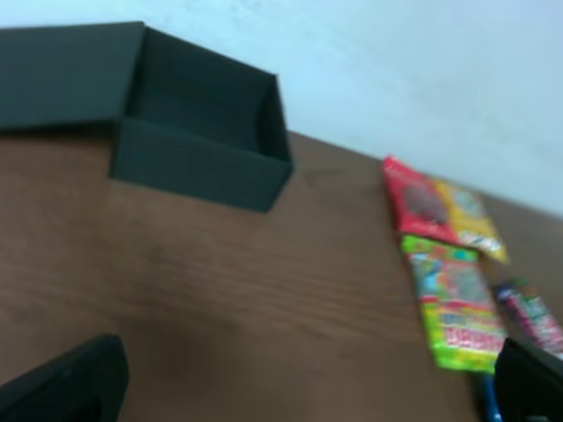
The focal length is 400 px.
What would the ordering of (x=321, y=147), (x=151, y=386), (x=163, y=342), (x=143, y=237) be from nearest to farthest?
1. (x=151, y=386)
2. (x=163, y=342)
3. (x=143, y=237)
4. (x=321, y=147)

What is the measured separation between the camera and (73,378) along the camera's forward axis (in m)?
0.078

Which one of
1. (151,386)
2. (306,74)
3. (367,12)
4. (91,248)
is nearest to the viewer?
(151,386)

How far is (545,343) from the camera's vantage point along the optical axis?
0.533 metres

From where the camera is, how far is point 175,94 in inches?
22.40

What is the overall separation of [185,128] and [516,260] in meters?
0.602

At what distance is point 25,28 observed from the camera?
0.491 metres

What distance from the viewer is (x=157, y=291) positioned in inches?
14.44

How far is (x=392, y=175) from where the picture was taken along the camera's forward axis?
652 mm

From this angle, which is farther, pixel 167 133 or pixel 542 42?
pixel 542 42

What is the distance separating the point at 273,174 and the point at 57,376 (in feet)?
1.239

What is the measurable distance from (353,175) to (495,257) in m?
0.271

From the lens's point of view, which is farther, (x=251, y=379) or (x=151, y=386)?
(x=251, y=379)

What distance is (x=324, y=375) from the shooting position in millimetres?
381

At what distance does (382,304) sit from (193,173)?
0.874 feet

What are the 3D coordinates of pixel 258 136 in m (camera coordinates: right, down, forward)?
(-0.032, -0.107, 0.581)

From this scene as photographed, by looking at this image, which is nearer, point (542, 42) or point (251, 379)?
point (251, 379)

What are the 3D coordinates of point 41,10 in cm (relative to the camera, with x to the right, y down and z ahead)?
(-29.0, -24.3, 50.2)

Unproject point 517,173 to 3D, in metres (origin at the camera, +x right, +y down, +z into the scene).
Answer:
(0.506, -0.081, 0.824)

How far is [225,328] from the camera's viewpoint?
0.371 metres

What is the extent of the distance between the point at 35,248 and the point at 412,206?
47.9 cm

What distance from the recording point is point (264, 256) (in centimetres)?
44.8

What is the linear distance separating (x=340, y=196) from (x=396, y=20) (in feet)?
0.881
